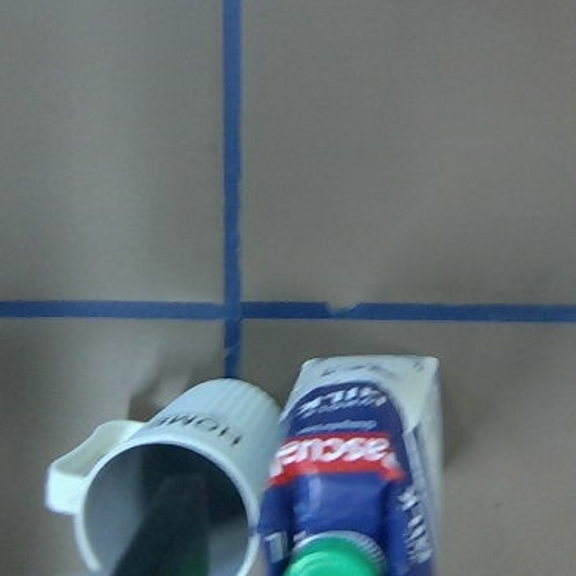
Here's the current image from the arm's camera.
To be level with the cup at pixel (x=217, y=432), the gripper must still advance 174 millimeters.
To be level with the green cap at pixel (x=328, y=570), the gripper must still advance 58 millimeters.
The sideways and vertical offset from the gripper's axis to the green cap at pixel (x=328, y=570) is 24 millimeters left and 55 millimeters down.
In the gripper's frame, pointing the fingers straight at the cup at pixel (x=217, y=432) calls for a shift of 83 millimeters left and 59 millimeters down.
